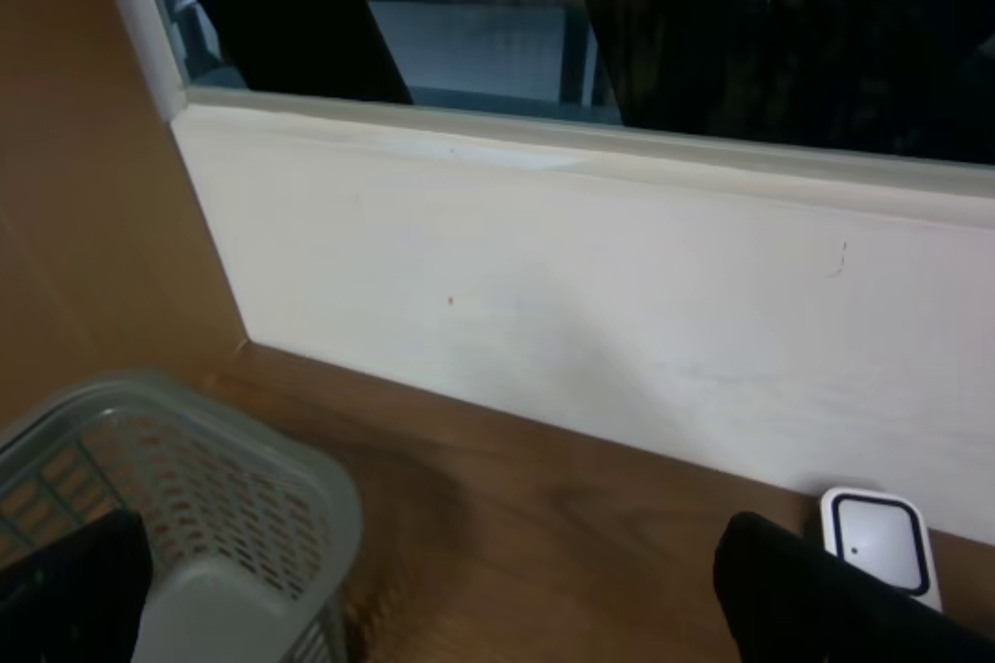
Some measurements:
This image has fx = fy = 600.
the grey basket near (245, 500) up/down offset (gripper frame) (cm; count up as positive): -27.2
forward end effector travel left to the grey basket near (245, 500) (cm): 31.3
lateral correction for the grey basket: left
